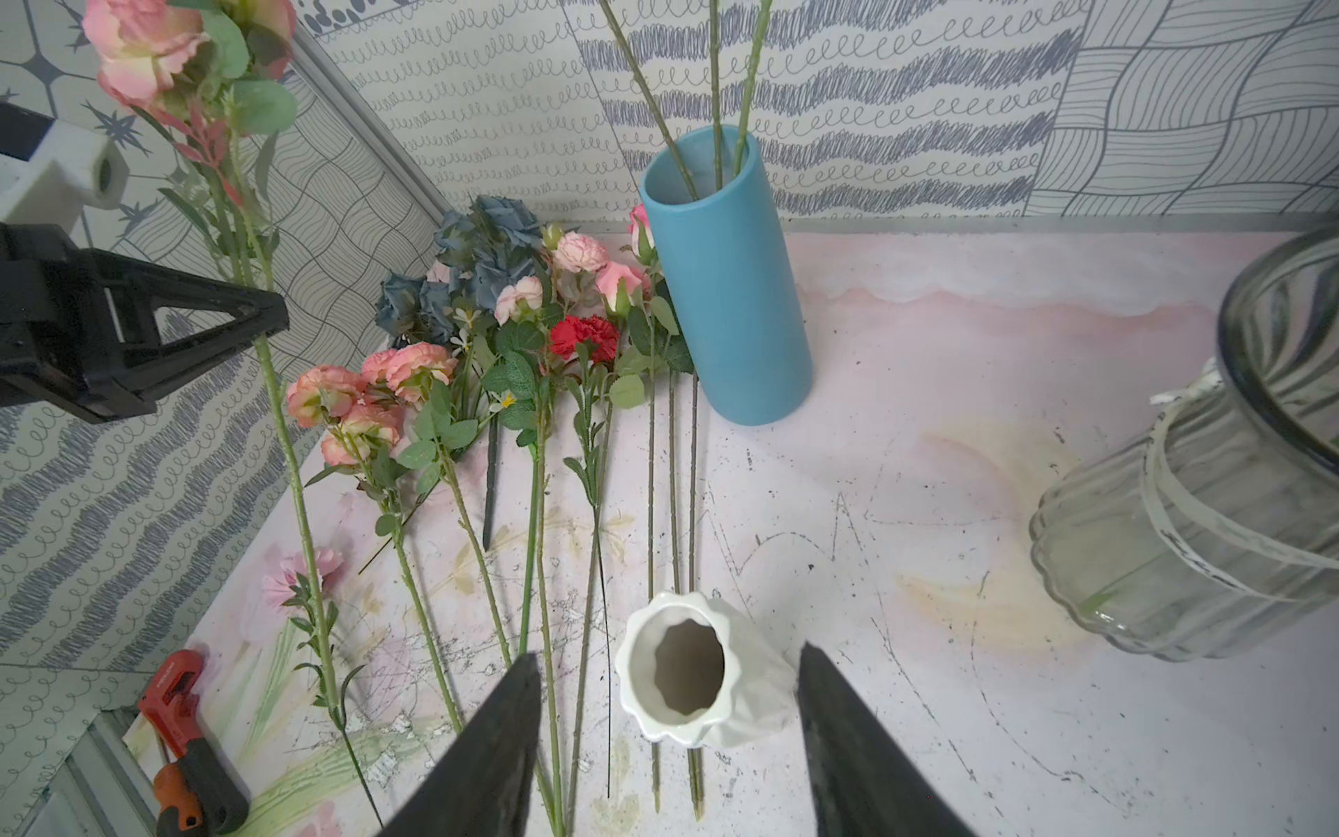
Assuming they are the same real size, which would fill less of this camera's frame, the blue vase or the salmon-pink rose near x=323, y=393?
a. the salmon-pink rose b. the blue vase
a.

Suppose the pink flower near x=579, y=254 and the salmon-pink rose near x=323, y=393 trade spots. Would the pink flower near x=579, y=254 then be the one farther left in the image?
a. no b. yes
b.

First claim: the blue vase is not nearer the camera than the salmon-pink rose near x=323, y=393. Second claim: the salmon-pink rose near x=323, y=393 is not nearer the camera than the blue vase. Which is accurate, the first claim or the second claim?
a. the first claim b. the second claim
b.

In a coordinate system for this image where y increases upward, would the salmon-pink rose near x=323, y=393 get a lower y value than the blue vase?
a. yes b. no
a.

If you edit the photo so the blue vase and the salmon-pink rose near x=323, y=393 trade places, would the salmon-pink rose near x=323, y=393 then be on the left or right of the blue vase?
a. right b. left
a.

